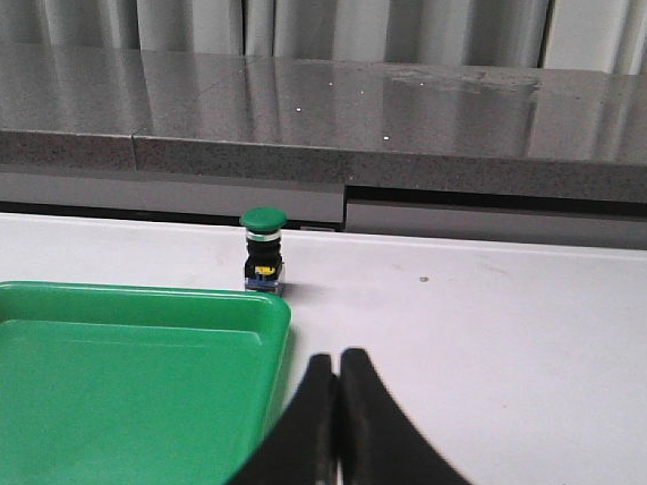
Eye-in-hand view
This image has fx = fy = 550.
[INFO] axial distance tip to the green button: 34 centimeters.
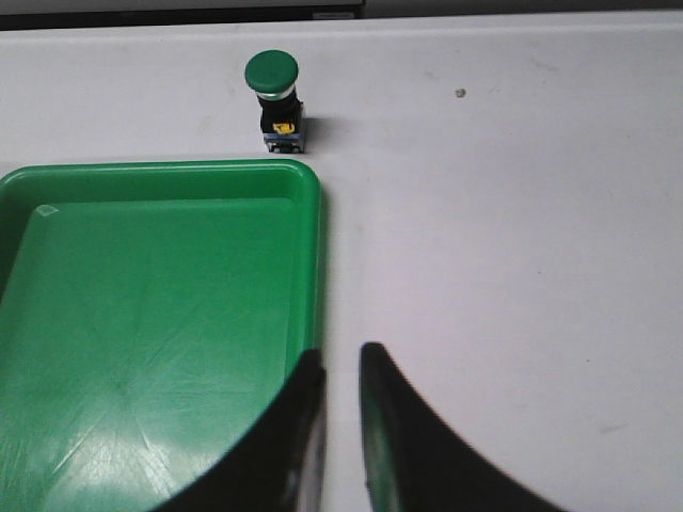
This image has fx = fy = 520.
[INFO] axial distance tip to the green button: 29 centimeters.
